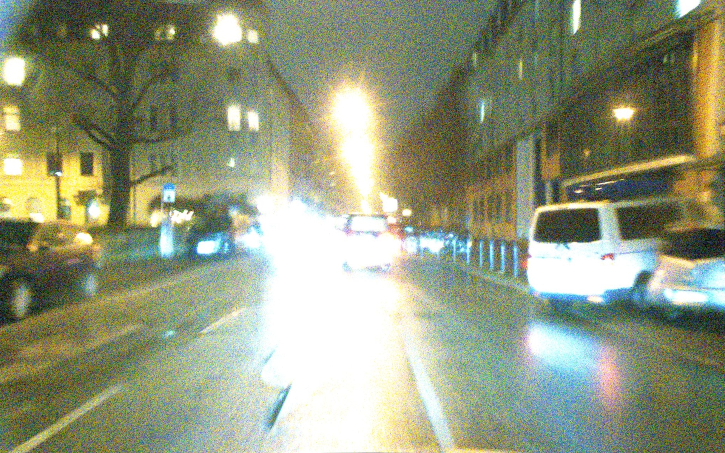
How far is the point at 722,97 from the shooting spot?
1853 cm

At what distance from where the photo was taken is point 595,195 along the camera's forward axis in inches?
440

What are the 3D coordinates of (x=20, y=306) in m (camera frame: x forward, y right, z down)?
(9.48, -5.41, 1.24)

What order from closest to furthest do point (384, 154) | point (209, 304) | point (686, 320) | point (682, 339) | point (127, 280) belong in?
point (682, 339), point (686, 320), point (209, 304), point (127, 280), point (384, 154)

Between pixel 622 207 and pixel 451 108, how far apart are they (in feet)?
120

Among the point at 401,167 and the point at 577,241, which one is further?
the point at 401,167

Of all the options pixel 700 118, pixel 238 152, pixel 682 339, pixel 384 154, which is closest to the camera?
pixel 682 339

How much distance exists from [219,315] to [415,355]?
440 centimetres

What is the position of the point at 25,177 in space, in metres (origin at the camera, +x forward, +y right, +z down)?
(50.85, -28.59, -3.57)

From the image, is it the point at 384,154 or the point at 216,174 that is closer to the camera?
the point at 384,154

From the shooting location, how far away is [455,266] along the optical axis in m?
23.9

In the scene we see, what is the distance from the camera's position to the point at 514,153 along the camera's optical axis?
44140mm

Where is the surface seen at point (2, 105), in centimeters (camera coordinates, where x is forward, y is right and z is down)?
(5090, -3057, -938)

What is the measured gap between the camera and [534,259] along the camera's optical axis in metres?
11.2

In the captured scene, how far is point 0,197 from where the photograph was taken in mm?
50893

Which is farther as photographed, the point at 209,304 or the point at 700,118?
the point at 700,118

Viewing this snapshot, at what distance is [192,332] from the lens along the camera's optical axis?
868cm

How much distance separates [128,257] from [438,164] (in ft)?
87.1

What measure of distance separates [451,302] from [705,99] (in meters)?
12.7

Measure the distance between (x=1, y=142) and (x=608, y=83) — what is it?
47.9 meters

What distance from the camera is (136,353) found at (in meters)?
7.16

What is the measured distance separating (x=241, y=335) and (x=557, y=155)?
29466 mm

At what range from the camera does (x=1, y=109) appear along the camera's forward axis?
50.9m
